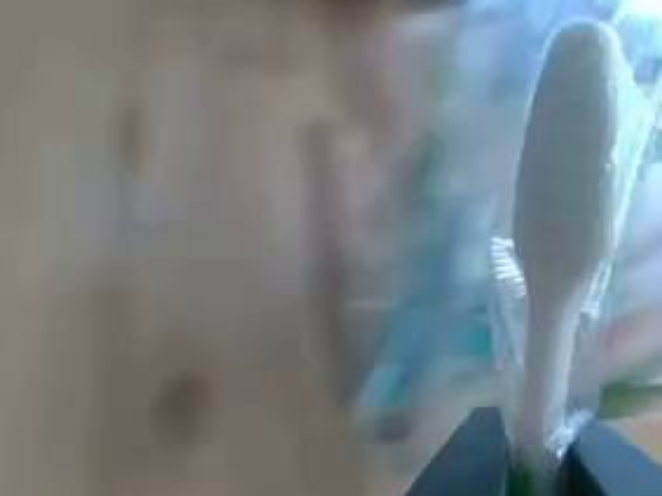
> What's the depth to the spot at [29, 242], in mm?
Depth: 360 millimetres.
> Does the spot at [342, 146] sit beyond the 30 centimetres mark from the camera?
yes
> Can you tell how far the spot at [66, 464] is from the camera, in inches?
Somewhere near 11.4 inches.
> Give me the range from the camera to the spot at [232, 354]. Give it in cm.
Approximately 34.6 centimetres.
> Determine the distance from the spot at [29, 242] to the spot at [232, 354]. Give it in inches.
About 4.0 inches, straight-line.
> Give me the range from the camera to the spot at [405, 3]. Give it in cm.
64.8 centimetres from the camera.
